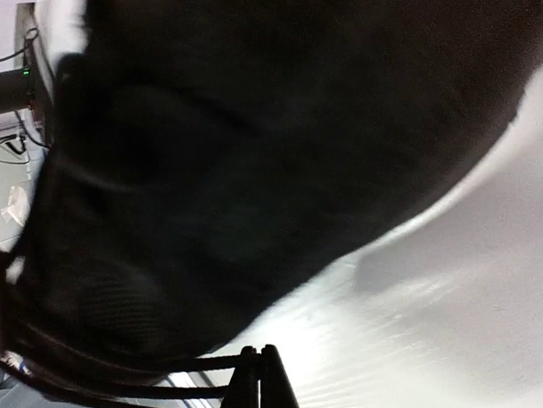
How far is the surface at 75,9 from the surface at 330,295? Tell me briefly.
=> approx 342 mm
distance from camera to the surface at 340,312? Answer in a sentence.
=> I'd say 119 mm.
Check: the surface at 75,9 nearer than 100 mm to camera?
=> nope
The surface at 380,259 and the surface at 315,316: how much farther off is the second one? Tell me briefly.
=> Around 29 mm deeper.
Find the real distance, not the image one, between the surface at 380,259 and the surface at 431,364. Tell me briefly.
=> approx 48 mm
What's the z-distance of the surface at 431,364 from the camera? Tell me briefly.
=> 95 mm.
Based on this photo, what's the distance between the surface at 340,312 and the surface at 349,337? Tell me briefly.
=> Around 13 mm, point to point.
